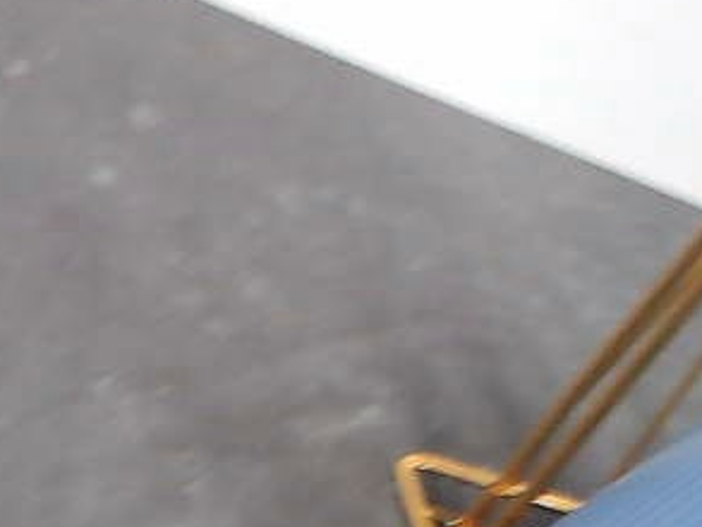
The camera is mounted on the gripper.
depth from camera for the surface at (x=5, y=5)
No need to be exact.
Estimated at 57 cm.

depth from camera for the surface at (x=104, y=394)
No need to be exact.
Estimated at 36 cm.

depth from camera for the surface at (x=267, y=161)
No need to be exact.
Estimated at 57 cm.

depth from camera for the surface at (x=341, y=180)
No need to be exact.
Estimated at 60 cm.

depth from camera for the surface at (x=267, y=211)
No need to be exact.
Estimated at 53 cm.

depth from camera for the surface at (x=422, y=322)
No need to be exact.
Estimated at 51 cm.

